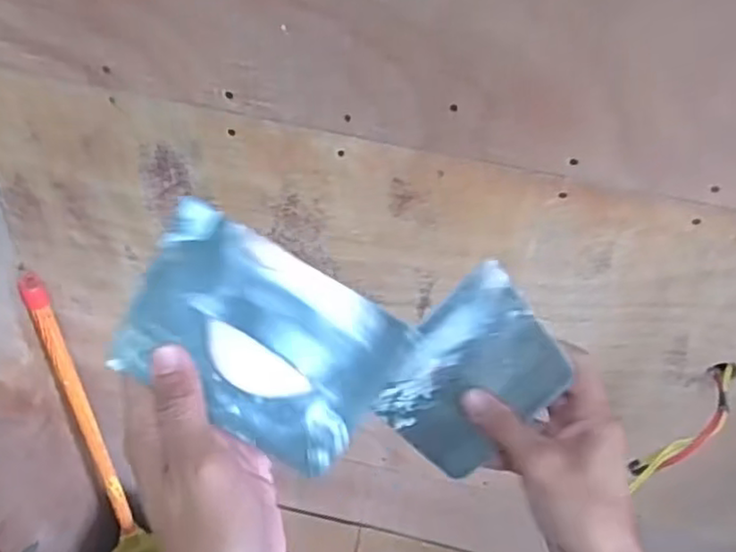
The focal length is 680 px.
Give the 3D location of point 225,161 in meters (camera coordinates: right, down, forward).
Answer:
(-0.143, -0.115, 0.683)

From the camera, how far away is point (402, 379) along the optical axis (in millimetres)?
463

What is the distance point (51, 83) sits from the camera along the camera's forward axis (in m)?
0.654

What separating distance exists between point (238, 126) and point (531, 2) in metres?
0.288

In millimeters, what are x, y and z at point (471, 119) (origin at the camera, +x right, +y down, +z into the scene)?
(91, -139, 602)

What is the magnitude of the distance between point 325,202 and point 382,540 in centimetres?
76.9

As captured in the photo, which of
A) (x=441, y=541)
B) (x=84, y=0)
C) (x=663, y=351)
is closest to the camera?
(x=84, y=0)

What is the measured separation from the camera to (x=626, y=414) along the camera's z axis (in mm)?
850

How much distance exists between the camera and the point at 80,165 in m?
0.720

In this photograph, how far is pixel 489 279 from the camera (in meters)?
0.457

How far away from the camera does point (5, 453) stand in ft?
2.990

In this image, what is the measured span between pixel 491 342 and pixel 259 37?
0.328 meters

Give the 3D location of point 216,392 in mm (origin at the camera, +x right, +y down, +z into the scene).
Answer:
(-75, 58, 336)

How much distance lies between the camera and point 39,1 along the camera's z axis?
596mm

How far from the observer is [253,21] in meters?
0.570

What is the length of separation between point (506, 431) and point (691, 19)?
1.095ft

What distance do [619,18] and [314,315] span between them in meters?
0.346

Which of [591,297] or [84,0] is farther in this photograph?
[591,297]

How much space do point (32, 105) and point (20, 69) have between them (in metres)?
0.040

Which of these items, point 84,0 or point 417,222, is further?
point 417,222

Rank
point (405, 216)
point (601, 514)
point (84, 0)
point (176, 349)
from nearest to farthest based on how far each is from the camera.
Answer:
point (176, 349) → point (601, 514) → point (84, 0) → point (405, 216)

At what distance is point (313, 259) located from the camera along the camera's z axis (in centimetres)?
75.0

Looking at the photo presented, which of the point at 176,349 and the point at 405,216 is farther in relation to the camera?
the point at 405,216
